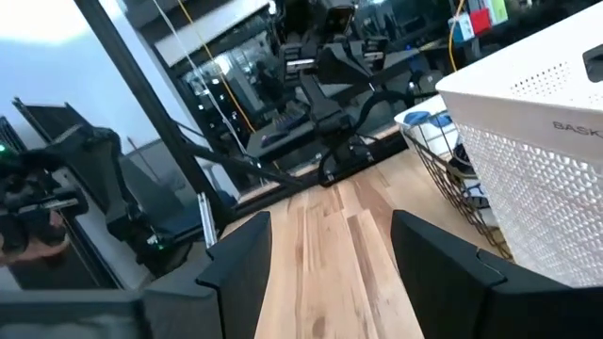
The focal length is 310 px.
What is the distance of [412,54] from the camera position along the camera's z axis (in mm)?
1191

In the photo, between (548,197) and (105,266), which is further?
(105,266)

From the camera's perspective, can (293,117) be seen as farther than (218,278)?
Yes

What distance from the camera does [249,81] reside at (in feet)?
12.473

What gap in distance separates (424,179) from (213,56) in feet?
12.199

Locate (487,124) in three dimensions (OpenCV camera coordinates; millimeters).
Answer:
(100, -24, 169)

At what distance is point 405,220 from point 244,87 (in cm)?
395.1

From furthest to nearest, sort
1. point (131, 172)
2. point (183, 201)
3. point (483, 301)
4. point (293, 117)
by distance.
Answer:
point (183, 201), point (131, 172), point (293, 117), point (483, 301)

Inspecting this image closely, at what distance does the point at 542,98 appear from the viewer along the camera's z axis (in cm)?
22.3

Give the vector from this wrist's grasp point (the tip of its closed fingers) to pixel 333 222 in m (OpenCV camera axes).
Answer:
(0.037, 0.082, 0.463)

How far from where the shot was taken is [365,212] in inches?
21.88

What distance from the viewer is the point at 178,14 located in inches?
141.53

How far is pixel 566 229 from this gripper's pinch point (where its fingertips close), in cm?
13.1

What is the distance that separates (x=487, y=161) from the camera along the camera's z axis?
192 millimetres

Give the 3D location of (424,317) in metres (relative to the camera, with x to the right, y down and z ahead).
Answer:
(0.032, 0.041, 0.084)

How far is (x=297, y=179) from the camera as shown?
2.607ft

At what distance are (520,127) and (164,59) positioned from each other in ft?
13.924

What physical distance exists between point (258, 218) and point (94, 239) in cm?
299.1

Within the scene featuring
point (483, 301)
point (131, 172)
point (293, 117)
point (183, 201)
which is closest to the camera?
point (483, 301)

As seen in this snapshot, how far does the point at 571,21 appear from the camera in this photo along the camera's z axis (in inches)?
8.36

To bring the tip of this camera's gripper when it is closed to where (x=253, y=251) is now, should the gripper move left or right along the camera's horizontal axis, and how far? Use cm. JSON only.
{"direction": "left", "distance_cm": 2.5}

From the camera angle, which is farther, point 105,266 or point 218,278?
point 105,266

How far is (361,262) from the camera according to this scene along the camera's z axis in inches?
17.18

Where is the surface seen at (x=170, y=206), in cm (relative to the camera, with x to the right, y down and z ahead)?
(-112.8, 31.1, 249.8)

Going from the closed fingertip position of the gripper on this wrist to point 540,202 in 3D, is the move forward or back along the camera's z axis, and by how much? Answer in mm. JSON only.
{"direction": "forward", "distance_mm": 54}

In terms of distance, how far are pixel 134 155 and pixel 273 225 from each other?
2267 millimetres

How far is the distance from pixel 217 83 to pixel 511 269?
407.0cm
